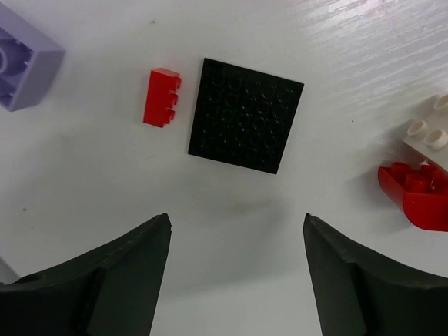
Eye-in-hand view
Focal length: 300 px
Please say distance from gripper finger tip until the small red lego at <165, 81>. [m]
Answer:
about 0.073 m
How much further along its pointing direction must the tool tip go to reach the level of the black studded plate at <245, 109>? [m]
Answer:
about 0.040 m
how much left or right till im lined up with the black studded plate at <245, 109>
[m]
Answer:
right by 0.005 m
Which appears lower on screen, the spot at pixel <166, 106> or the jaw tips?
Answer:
the jaw tips
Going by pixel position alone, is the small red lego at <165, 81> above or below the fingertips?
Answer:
above
